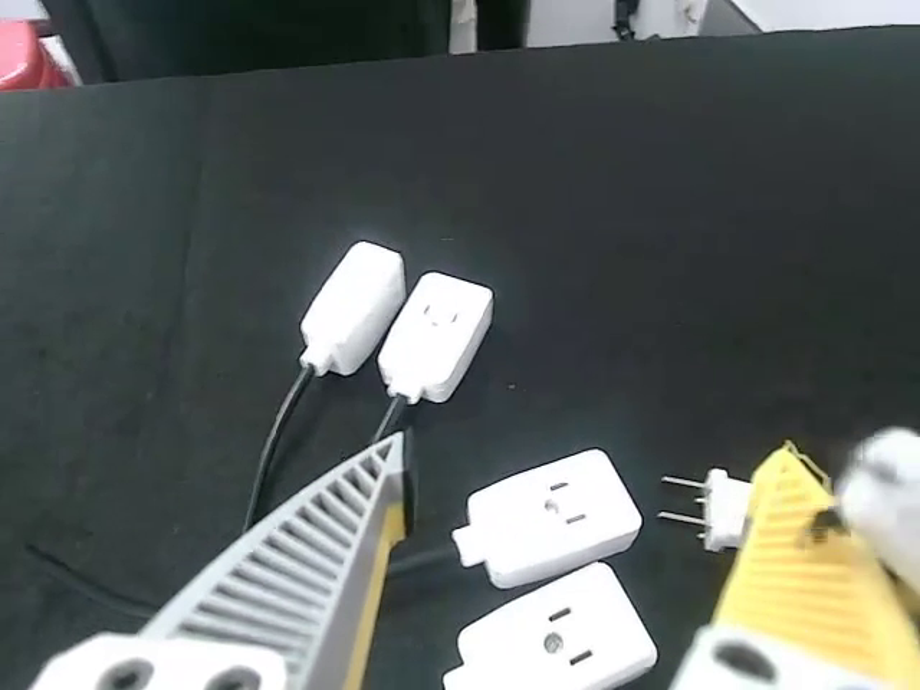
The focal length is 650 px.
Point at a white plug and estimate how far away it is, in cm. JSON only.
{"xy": [561, 516], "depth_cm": 21.9}
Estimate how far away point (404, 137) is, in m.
0.40
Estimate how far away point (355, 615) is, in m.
0.09
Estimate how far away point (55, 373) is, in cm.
27.9
